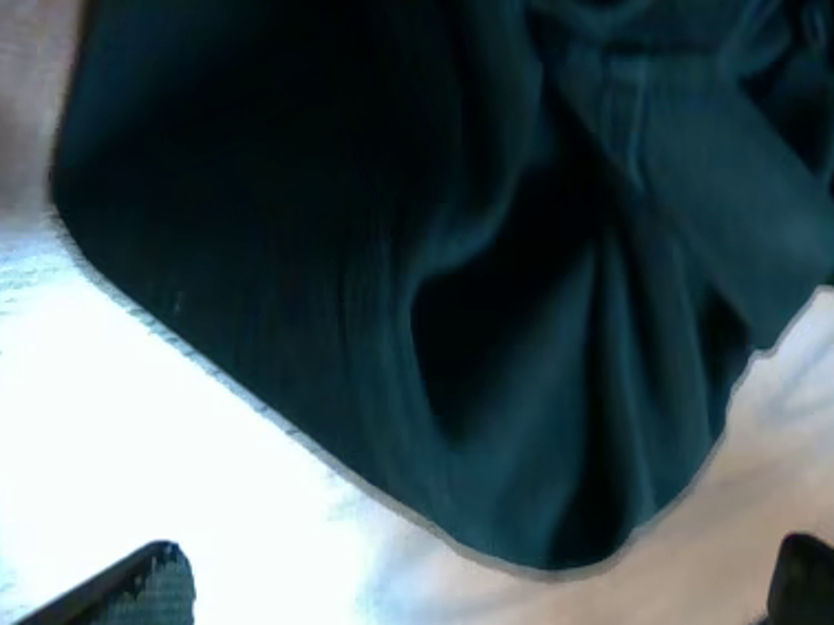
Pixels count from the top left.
What's the hand-relative offset to the black garment @ 484,175 (inches)? Count right and up and forward as positive.
(0.2, 1.5, 2.2)
